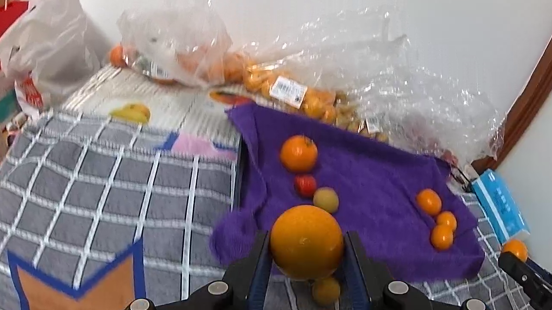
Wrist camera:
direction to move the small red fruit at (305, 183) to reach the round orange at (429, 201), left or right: right
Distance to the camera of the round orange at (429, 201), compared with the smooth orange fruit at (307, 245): farther.
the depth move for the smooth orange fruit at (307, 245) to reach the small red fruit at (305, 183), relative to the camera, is farther
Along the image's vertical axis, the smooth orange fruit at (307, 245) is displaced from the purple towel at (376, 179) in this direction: down.
